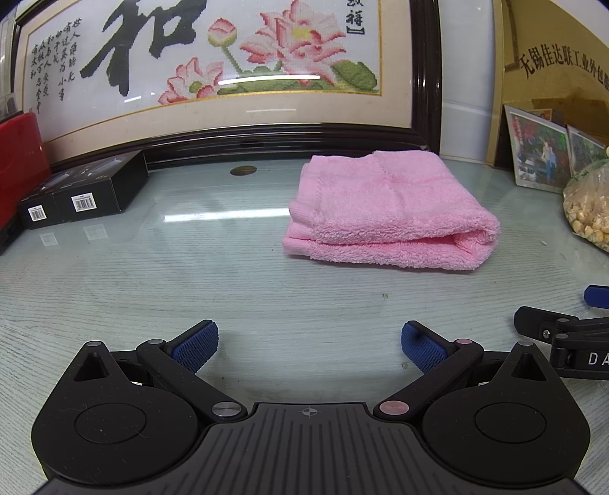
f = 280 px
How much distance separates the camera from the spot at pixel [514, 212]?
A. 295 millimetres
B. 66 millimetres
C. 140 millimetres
A
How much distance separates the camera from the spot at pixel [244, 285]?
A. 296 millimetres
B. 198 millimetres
B
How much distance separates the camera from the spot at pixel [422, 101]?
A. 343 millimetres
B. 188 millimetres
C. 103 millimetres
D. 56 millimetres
A
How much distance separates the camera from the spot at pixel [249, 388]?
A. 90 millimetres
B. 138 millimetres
B
